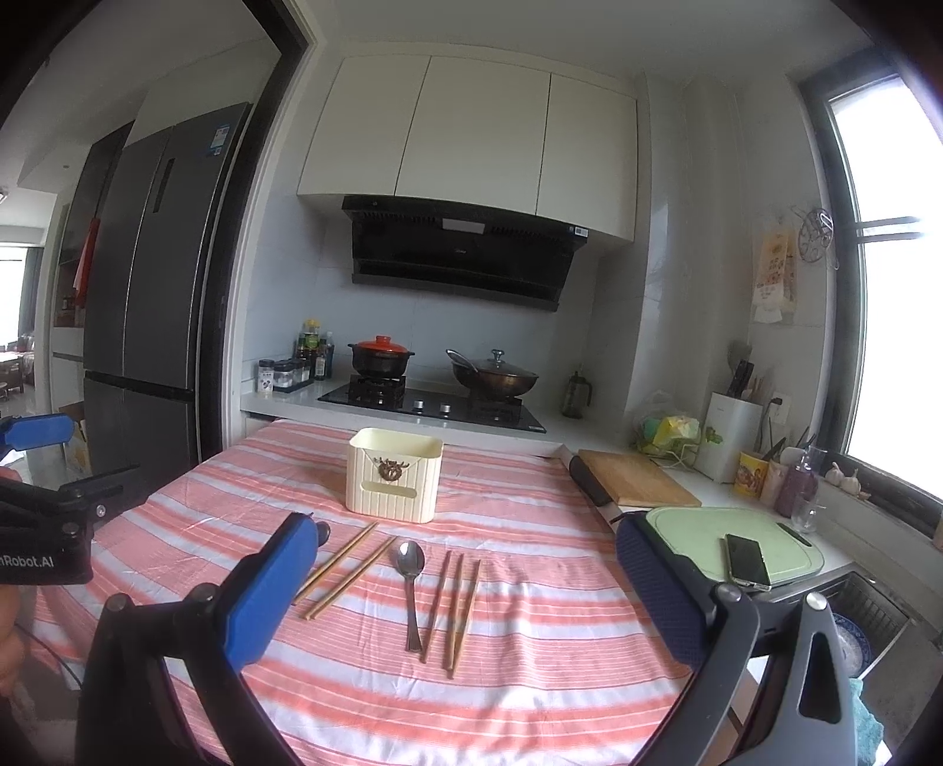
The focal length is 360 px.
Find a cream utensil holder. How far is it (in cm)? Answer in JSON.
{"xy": [394, 469], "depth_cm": 58.0}
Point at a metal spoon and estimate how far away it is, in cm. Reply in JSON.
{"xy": [411, 560], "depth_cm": 47.4}
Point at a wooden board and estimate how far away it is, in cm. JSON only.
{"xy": [633, 479], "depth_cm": 74.2}
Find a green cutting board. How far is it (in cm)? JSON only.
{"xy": [692, 533], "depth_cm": 50.9}
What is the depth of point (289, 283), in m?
1.214
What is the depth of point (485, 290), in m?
1.419
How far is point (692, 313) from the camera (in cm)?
101.7
